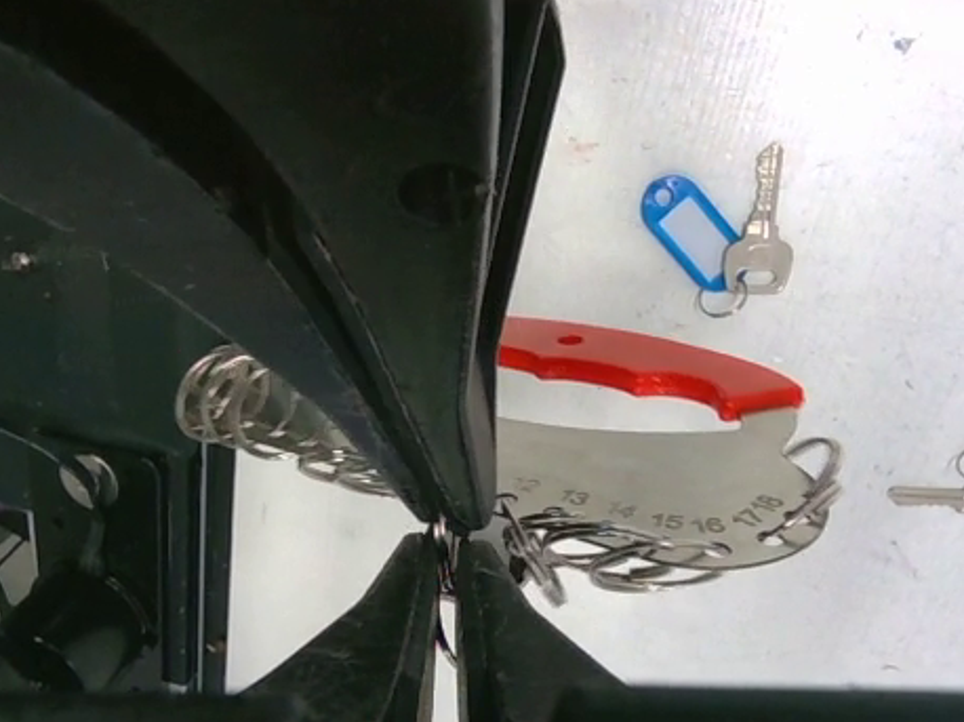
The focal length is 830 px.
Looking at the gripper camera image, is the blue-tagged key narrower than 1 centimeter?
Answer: No
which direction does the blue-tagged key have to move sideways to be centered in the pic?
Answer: left
